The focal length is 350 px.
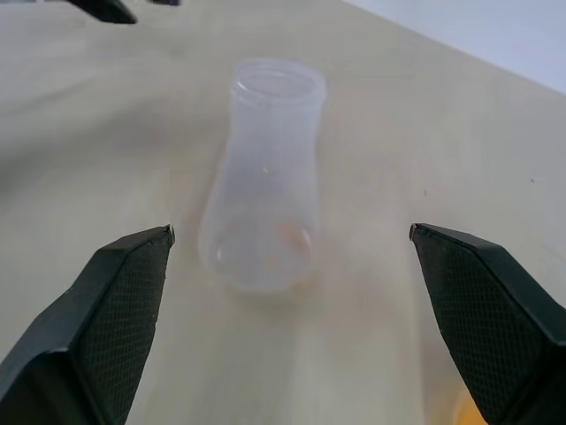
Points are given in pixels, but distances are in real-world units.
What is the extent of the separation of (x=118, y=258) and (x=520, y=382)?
0.08 m

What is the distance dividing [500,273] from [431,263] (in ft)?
0.09

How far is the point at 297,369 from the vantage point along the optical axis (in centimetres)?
18.1

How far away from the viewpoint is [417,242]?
0.10m

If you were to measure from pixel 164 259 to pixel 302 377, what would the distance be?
0.12 meters

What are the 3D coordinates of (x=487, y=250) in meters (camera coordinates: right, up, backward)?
(0.043, -0.008, -0.072)

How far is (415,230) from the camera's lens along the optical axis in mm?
103

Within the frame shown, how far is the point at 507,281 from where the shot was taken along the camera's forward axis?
6.5 centimetres

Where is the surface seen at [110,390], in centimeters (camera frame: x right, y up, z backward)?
(-3.0, -3.2, -6.3)

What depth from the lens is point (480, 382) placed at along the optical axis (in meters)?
0.07

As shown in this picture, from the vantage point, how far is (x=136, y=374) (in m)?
0.07

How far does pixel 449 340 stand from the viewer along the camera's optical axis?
0.265 ft

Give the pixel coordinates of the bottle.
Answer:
(266,177)

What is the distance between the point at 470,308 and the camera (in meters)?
0.07
